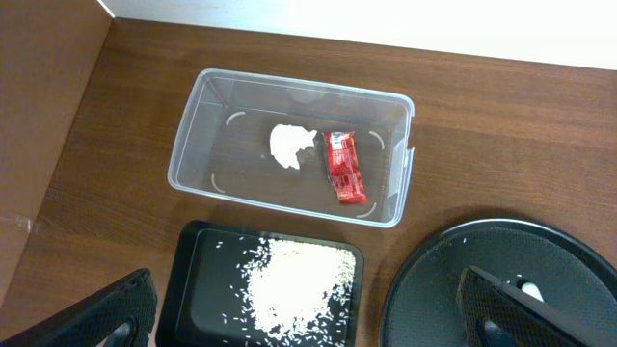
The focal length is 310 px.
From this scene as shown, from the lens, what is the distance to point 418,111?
0.535 metres

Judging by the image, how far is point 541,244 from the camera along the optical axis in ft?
1.515

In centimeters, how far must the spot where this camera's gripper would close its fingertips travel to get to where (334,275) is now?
39.2

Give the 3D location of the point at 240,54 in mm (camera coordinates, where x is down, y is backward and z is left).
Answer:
(-225, -589, 131)

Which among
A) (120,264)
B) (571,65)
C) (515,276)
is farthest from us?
(571,65)

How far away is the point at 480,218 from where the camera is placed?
1.522ft

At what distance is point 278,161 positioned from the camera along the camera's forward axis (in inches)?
19.79

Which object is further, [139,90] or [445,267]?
[139,90]

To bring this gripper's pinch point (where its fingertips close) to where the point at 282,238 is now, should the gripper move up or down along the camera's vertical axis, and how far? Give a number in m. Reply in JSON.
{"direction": "down", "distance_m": 0.066}

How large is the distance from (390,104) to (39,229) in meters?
0.605

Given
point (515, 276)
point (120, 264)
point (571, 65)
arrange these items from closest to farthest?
point (515, 276) → point (120, 264) → point (571, 65)

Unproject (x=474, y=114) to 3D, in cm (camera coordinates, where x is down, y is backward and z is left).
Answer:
(-10.1, -52.8, -27.9)

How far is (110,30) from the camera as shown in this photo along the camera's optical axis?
2.043ft

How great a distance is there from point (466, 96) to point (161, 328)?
0.605 m

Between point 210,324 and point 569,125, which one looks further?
point 569,125

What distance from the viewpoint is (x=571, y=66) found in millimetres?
541

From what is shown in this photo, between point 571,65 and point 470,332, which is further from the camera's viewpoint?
point 571,65

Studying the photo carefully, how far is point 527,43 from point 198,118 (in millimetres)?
547

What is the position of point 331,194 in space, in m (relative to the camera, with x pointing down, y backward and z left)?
(0.033, -0.503, -0.034)

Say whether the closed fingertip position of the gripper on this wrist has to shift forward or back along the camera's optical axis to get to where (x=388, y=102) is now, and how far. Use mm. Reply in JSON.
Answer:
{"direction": "forward", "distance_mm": 351}

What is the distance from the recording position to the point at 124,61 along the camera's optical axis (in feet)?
1.970

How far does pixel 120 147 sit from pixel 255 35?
0.324m

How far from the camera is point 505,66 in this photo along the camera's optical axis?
1.797ft

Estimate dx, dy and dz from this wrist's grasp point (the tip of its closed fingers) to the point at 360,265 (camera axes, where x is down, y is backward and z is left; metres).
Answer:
(0.103, -0.370, -0.075)

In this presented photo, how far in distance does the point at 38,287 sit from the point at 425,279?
604 mm

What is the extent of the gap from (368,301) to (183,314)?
27.6 cm

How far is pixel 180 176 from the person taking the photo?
0.440 metres
